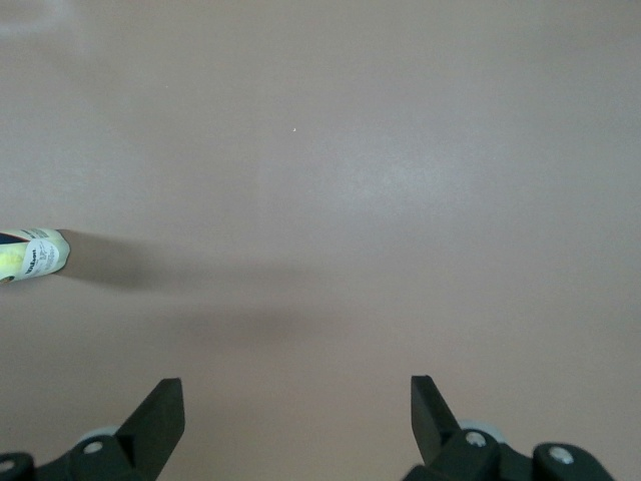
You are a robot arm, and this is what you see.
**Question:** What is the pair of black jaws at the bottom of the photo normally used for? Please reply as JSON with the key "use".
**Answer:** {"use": "gripping and picking up objects"}

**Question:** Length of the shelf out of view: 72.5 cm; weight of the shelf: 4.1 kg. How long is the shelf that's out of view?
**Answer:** The shelf is 72.5 cm long.

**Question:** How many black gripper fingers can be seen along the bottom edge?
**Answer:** Two fingers

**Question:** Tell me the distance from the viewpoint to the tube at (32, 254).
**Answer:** approx. 0.535 meters

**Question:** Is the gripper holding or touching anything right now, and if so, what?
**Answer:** Nothing, it's empty

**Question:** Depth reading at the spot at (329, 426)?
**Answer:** approx. 0.639 meters

